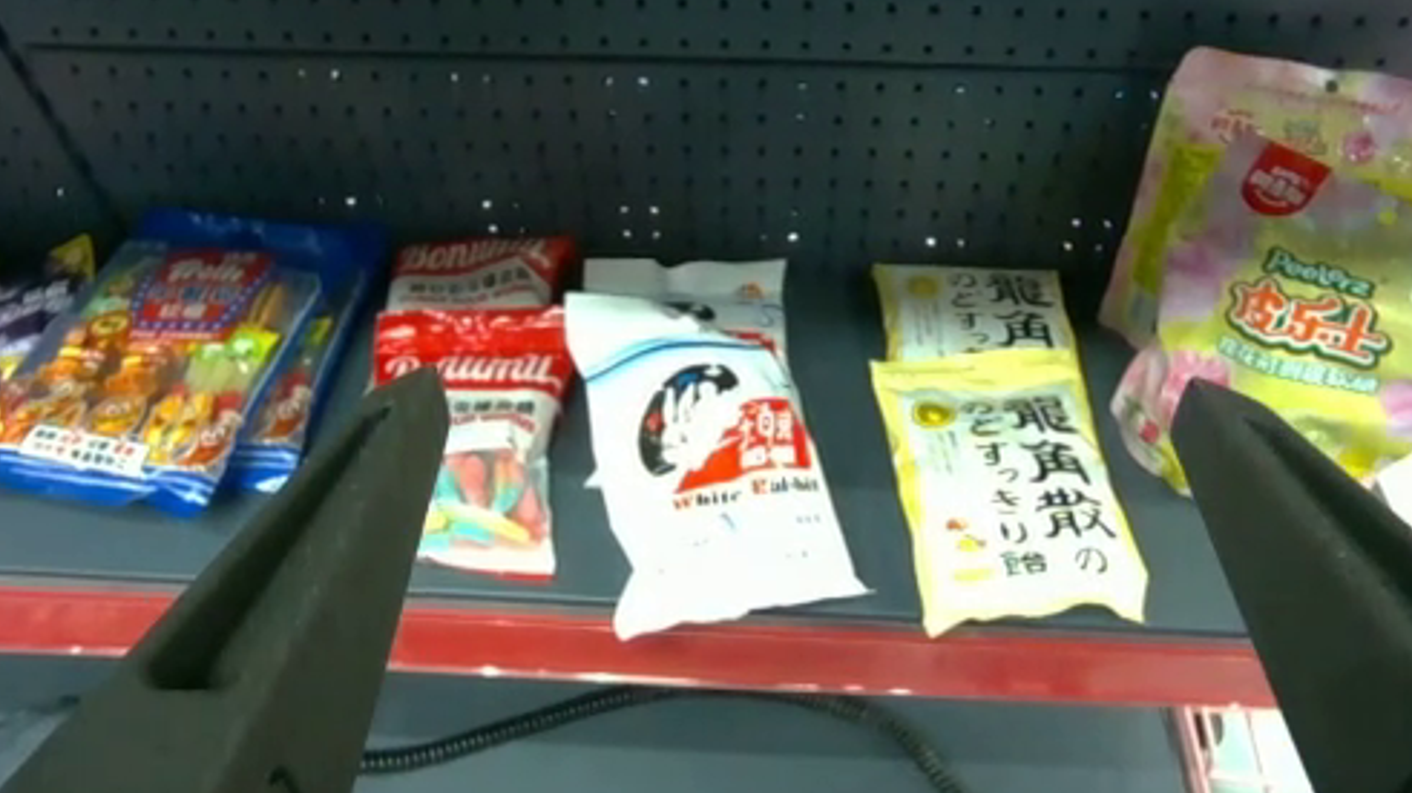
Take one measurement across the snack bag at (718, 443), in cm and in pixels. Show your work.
True span ≈ 10.8 cm
Edge pixels: (598, 466), (805, 428)
Apparent span = √((805 − 598)² + (466 − 428)²) = 210 px
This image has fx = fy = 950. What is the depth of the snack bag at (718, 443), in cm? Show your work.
Depth = focal length × true span / apparent span = 950 × 10.8 / 210 = 48.9 cm
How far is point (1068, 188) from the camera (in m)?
0.582
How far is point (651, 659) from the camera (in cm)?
47.0
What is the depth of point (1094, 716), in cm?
81.1
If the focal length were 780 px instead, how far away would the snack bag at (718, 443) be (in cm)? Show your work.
Depth = focal length × true span / apparent span = 780 × 10.8 / 210 = 40.1 cm
